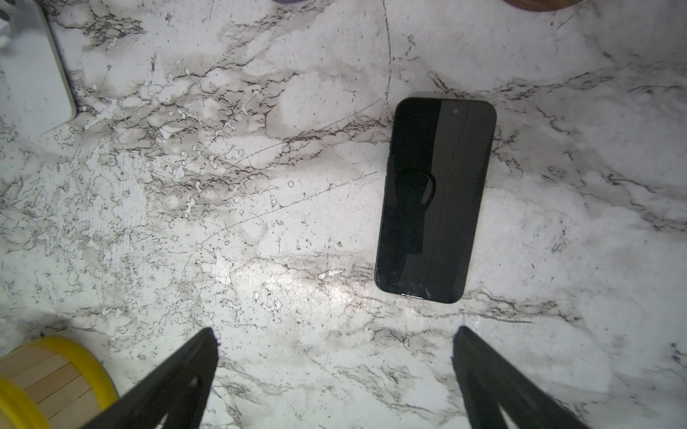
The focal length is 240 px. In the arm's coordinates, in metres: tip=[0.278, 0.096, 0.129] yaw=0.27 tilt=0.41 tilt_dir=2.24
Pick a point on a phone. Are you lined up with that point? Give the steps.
Phone: at (442, 134)
Going straight down, the gripper lands at: (353, 255)
Offset right in the image ≈ 0.067 m
Offset up in the image ≈ 0.091 m
Image right, in the arm's axes = (cos(yaw), sin(yaw)) = (cos(0.27), sin(0.27)) = (0.964, 0.267)
Image up, in the arm's axes = (-sin(yaw), cos(yaw)) = (-0.267, 0.964)
Move = offset right × image right + offset up × image up = 0.067 × (0.964, 0.267) + 0.091 × (-0.267, 0.964) = (0.040, 0.106) m
New position = tip + move = (0.278, 0.096) + (0.040, 0.106) = (0.318, 0.202) m
Distance to move = √(0.040² + 0.106²) = 0.113 m
Lined up (within 0.02 m)? 0.113 ≥ 0.02, so no
